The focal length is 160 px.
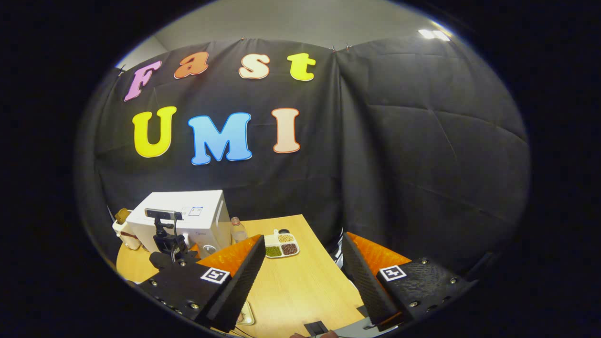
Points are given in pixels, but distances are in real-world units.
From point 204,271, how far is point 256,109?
92.0cm

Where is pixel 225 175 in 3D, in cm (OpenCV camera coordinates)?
(-43.7, 4.3, 81.3)

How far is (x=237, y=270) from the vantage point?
7.5 cm

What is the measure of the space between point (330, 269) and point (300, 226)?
311mm

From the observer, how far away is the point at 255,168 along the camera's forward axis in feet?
2.862

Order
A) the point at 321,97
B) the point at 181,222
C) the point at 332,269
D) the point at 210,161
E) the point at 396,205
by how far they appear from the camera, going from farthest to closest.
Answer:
the point at 321,97
the point at 210,161
the point at 396,205
the point at 332,269
the point at 181,222

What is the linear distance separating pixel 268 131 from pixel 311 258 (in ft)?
2.595

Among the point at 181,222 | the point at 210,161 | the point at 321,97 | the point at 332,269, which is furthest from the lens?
the point at 321,97

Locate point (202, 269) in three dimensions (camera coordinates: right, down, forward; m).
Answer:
(-0.063, 0.071, 0.061)

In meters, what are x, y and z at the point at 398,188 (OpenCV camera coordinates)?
(0.456, 0.101, 0.596)

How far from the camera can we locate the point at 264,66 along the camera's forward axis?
0.761 m

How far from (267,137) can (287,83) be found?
0.446m

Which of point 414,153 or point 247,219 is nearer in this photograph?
point 414,153

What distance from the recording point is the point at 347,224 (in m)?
0.777

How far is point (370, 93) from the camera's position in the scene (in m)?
0.691

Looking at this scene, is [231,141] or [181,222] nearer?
[181,222]

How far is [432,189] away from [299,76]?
1.081 metres

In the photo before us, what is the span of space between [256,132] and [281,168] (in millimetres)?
286

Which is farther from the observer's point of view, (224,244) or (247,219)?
(247,219)

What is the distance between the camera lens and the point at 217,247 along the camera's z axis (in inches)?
15.36

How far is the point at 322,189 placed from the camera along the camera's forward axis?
97.7cm

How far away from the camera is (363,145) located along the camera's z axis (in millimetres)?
775

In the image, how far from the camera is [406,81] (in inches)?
18.93
